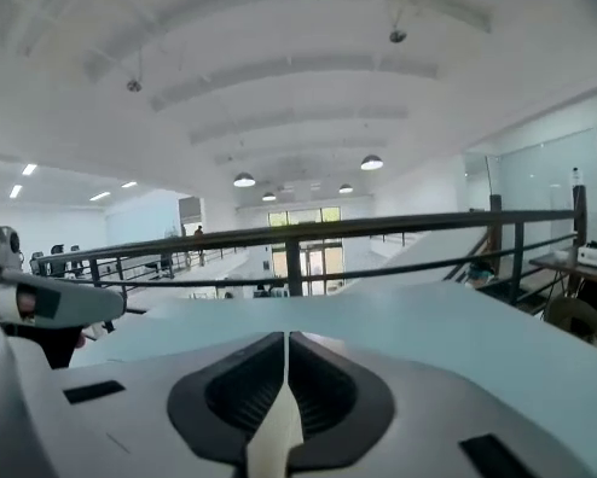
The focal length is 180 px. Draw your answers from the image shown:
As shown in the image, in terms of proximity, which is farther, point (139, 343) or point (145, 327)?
point (145, 327)

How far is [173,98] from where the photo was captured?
261.5cm

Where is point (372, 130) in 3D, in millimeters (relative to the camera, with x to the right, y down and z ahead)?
(2117, -3059, 4555)

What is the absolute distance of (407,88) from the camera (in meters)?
2.894

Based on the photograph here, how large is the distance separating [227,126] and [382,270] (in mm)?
4803

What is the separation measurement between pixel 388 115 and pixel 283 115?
8.648ft

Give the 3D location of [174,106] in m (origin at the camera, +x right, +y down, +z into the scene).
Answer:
(-2.539, -2.769, 2.833)

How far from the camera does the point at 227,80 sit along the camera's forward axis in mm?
2609

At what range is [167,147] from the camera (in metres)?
3.555

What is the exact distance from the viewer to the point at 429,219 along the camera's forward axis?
28.50 inches

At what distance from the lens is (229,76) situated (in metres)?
2.532

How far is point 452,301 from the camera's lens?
47.8cm

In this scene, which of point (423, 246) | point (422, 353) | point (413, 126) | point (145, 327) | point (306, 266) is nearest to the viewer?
point (422, 353)

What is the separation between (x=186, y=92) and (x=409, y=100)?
472.9 centimetres

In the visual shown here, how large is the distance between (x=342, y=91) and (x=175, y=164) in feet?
14.286

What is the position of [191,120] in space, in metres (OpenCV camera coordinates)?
(-2.428, -2.753, 3.377)

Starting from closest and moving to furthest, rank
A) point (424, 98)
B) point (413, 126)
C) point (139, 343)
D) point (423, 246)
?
point (139, 343), point (423, 246), point (424, 98), point (413, 126)

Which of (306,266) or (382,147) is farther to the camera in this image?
(306,266)

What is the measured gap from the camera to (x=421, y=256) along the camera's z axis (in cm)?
231.8

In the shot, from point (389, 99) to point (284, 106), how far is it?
7.875ft

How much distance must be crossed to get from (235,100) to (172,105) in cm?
132.8

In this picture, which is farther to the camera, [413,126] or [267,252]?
[267,252]

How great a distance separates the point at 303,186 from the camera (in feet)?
22.677
